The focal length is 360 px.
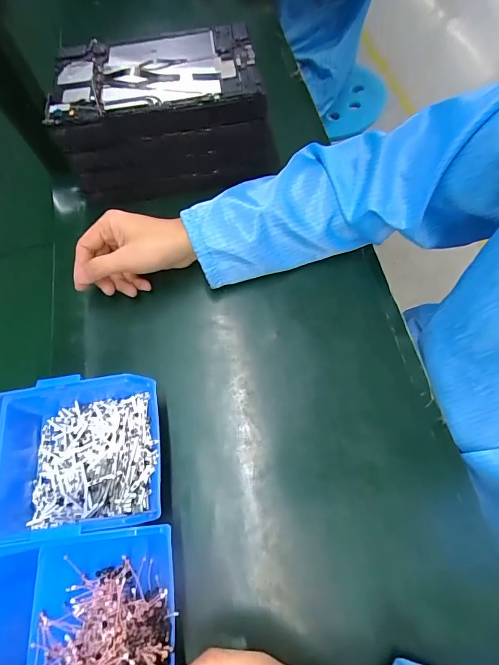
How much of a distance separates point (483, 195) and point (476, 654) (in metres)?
0.375

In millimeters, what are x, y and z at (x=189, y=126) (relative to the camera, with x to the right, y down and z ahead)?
(-68, -232, 410)

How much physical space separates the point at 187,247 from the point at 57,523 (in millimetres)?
291

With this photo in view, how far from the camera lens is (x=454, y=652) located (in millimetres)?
289

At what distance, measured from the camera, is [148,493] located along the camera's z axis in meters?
0.321

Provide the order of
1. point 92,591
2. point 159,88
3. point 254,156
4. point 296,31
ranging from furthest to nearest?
point 296,31 > point 254,156 > point 159,88 > point 92,591

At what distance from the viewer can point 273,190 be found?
0.389m

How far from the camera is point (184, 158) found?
44.5cm

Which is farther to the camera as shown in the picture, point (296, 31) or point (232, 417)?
point (296, 31)

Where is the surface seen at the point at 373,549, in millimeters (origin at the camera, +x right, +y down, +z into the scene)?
(110, 193, 324)

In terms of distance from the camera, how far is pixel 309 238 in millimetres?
400

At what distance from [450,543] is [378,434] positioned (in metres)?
0.108

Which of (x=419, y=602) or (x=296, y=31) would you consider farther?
(x=296, y=31)

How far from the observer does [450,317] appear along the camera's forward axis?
0.369 meters

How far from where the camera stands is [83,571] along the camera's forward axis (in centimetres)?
31.5

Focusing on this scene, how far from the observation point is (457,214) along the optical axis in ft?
1.139

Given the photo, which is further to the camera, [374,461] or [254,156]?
[254,156]

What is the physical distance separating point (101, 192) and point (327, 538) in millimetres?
475

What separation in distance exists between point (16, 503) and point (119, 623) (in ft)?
0.473

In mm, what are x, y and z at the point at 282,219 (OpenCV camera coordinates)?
(35, -121, 388)

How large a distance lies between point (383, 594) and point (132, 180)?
51.6 cm

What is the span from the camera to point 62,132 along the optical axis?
16.09 inches

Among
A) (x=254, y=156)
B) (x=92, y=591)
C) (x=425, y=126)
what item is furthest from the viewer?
(x=254, y=156)
